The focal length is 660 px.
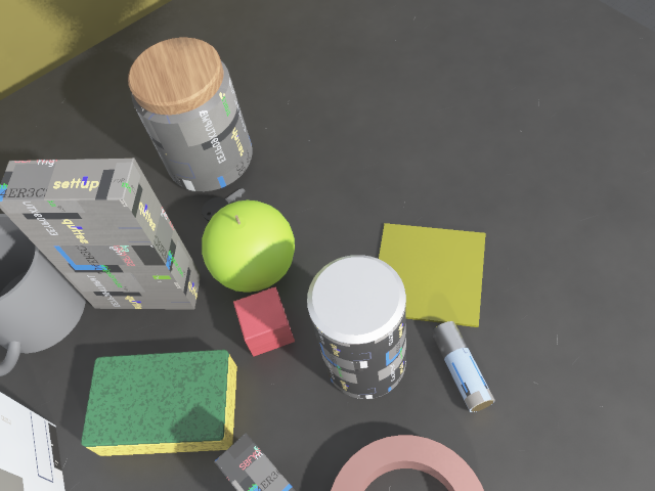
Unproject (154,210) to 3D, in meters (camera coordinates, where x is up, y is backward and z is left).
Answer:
(0.026, -0.487, 0.129)

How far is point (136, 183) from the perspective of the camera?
45.6 centimetres

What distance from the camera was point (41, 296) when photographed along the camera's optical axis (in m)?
0.53

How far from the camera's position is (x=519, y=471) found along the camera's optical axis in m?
0.48

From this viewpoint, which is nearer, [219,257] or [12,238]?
[219,257]

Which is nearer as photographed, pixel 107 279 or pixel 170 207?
pixel 107 279

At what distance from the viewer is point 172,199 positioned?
0.65 meters

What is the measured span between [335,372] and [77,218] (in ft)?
0.71

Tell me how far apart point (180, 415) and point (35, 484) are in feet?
0.36

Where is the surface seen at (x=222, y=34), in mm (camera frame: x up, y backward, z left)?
(246, -763, 122)

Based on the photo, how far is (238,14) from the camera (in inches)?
30.62

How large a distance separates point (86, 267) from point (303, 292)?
0.18 m

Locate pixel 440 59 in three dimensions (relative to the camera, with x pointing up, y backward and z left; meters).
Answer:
(0.200, -0.705, -0.122)

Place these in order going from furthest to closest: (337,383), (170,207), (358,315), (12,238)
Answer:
(170,207) > (12,238) > (337,383) > (358,315)

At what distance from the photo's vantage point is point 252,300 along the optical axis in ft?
1.76

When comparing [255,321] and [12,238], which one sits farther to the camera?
[12,238]

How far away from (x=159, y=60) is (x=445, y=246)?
0.979 ft

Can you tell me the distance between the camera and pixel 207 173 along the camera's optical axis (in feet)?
2.02

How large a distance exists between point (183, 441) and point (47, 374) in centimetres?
15.7

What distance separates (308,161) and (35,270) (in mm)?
272

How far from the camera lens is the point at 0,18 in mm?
774

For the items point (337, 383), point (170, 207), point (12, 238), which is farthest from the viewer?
point (170, 207)

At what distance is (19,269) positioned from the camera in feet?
2.00
